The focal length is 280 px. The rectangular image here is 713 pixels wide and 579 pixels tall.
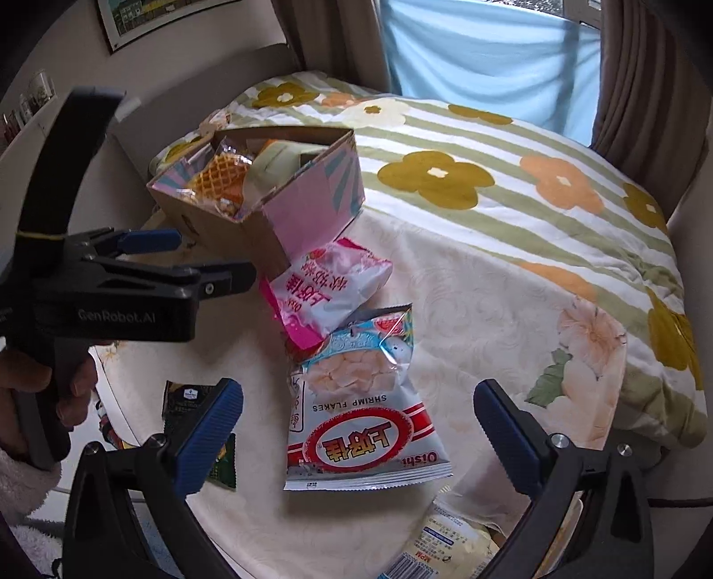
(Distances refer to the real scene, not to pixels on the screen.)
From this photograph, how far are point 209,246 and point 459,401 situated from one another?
349mm

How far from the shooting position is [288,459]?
0.561ft

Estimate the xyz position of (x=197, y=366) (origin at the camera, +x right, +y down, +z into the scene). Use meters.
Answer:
(-0.173, 0.068, 0.256)

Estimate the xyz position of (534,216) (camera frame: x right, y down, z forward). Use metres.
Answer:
(0.429, -0.212, 0.538)

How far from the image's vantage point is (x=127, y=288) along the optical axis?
8.0cm

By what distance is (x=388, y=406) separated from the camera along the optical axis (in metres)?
0.173

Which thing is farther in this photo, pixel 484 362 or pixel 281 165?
pixel 281 165

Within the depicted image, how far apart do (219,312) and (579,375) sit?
0.387 m

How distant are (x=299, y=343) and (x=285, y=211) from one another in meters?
0.120

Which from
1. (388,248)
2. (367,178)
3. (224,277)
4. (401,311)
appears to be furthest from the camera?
(367,178)

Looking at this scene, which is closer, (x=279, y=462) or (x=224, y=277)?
(x=224, y=277)

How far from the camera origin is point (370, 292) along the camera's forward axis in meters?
0.236

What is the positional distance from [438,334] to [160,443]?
0.734ft

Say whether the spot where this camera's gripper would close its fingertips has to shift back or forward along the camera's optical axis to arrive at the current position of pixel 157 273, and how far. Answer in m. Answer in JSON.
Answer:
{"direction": "back", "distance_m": 0.036}

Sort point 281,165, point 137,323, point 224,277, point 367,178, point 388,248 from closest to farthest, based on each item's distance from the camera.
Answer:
point 137,323
point 224,277
point 281,165
point 388,248
point 367,178

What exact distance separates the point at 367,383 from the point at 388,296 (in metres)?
0.107

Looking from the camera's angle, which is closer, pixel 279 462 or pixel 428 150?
pixel 279 462

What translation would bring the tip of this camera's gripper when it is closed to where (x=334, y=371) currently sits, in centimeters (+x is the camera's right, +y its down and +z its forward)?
(-1.7, 1.1, 6.1)

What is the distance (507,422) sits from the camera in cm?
7.8

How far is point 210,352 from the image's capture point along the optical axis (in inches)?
10.34

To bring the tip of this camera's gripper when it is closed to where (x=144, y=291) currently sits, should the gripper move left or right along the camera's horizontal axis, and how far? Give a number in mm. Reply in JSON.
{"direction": "left", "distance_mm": 85}

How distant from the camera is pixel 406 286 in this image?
26.9 centimetres

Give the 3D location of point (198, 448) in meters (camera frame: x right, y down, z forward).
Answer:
(-0.052, 0.047, 0.069)

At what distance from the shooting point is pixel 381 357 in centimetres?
19.0

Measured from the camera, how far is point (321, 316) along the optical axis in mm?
219

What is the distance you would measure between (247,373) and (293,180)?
18.6cm

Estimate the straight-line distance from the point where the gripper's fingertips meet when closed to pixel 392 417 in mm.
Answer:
61
